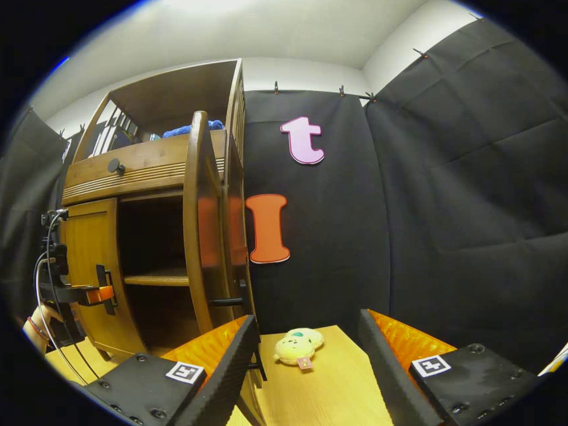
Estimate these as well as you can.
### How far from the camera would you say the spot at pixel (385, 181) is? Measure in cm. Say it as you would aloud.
Ninety-nine centimetres.

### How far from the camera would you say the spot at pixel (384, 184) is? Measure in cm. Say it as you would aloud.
Ninety-nine centimetres.

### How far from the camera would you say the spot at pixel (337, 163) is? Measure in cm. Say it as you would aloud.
One hundred one centimetres.

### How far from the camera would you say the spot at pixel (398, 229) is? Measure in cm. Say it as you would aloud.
Eighty-eight centimetres.

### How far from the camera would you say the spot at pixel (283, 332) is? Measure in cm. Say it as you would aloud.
Eighty-five centimetres.

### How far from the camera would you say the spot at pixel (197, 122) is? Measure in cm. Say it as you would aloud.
Eighteen centimetres.

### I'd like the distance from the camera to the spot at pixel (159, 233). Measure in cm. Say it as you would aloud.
Seventy-nine centimetres.

